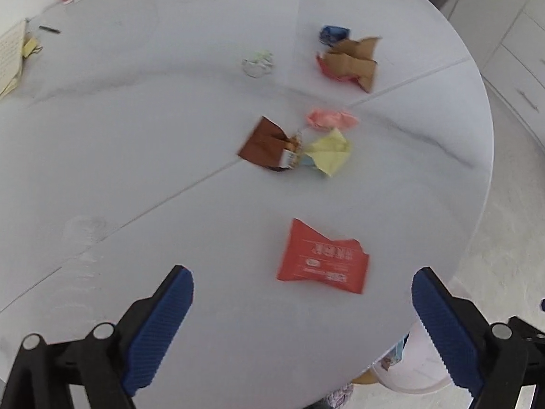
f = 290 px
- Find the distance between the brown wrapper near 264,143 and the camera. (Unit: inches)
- 11.7in
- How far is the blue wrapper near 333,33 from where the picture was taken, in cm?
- 37.5cm
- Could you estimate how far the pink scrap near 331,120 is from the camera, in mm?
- 317mm
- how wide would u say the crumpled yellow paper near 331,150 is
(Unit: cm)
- 3.8cm
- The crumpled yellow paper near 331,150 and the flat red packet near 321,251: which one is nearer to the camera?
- the flat red packet
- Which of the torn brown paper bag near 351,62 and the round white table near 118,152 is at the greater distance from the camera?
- the torn brown paper bag
